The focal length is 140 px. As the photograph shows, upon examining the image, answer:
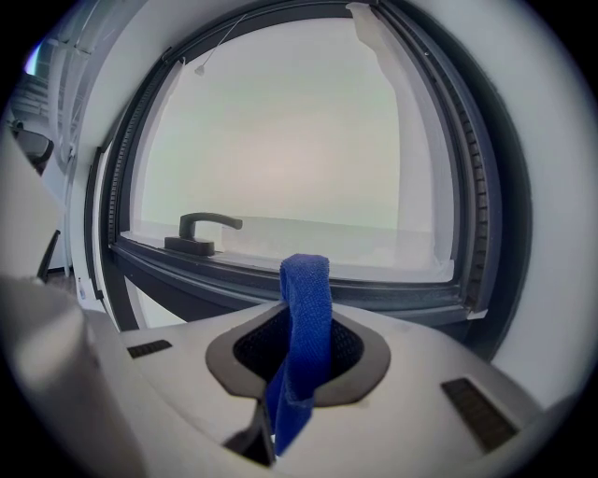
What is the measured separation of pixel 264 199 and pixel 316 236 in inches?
3.60

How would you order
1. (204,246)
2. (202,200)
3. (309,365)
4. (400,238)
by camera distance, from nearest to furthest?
1. (309,365)
2. (400,238)
3. (204,246)
4. (202,200)

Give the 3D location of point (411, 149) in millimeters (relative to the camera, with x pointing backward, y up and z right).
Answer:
(-147, 119, 153)

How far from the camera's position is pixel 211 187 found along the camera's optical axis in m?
0.22

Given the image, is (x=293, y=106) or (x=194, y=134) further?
(x=194, y=134)

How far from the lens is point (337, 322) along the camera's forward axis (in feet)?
0.24

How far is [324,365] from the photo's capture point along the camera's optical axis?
66mm

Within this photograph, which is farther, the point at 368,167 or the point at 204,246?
the point at 204,246

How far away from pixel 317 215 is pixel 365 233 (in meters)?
0.07

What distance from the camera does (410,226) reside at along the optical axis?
0.517 feet

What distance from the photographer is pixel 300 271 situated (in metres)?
0.09

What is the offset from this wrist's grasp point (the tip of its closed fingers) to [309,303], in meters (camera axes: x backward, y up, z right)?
(0.028, 0.012, 0.012)

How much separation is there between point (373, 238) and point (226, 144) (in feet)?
0.93

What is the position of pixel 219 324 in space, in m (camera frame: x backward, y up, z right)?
(-0.065, -0.050, -0.046)

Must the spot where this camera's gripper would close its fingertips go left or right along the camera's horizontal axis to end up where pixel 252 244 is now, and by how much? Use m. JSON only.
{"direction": "left", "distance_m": 0.066}

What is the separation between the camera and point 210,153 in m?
0.22

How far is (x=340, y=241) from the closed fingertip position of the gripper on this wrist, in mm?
103

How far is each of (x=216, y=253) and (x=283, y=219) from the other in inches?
4.85

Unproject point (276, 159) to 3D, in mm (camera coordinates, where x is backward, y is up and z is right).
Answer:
(-190, 112, -36)

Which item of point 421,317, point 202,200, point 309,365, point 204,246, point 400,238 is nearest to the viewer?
point 309,365

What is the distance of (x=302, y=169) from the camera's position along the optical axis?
183mm

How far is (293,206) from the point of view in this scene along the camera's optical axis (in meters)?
0.19

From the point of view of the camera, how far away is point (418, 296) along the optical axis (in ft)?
0.37

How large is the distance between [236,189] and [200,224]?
10.1cm

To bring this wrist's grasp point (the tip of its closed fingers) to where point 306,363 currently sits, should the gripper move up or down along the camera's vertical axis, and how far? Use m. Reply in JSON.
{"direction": "down", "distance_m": 0.023}

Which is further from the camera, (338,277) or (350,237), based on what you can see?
(350,237)

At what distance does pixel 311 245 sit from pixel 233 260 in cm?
10.8
